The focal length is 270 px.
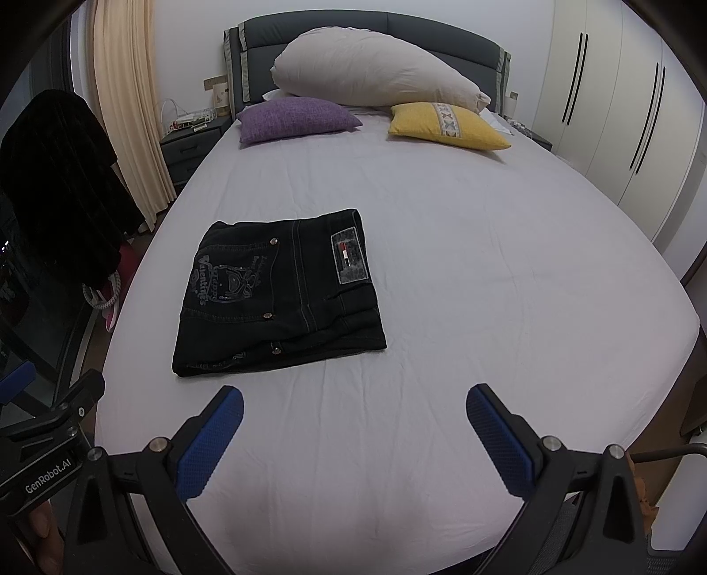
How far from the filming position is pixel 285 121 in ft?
2.438

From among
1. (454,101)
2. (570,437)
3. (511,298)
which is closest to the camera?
(570,437)

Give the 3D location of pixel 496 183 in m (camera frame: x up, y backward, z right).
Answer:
(0.323, -0.608, 0.385)

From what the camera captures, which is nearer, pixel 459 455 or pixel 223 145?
pixel 459 455

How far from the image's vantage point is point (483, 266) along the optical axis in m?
0.396

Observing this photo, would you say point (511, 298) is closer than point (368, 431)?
No

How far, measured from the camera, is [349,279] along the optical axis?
319mm

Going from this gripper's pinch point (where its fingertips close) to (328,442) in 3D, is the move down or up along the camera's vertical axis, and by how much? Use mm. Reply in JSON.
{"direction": "down", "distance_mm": 96}

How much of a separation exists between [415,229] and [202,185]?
0.544 meters

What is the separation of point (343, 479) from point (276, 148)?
826mm

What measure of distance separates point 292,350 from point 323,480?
13.8 cm

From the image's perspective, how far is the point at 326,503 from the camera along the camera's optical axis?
197 mm

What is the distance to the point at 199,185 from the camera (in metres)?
0.577

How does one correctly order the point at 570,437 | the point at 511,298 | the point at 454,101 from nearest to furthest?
the point at 570,437 < the point at 511,298 < the point at 454,101

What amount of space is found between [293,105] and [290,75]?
1.356ft

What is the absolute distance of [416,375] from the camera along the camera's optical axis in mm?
280

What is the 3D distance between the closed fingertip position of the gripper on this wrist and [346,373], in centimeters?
15.5

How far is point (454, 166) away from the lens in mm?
640

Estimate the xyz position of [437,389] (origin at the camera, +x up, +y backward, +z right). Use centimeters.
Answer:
(-9.2, -27.0, 8.8)

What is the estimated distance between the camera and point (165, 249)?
0.428 meters

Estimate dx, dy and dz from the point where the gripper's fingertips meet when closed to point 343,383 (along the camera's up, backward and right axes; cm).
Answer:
(-4.6, -14.4, -1.2)

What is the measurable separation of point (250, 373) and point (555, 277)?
502 mm

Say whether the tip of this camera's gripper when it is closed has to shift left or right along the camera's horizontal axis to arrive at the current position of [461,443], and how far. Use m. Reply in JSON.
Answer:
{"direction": "right", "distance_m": 0.106}

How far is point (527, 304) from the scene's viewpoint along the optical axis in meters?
0.346

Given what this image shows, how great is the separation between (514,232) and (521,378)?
327mm

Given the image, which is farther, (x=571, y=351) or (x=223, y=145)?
(x=223, y=145)

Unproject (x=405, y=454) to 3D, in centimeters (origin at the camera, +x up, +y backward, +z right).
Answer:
(-14.4, -22.7, 4.9)
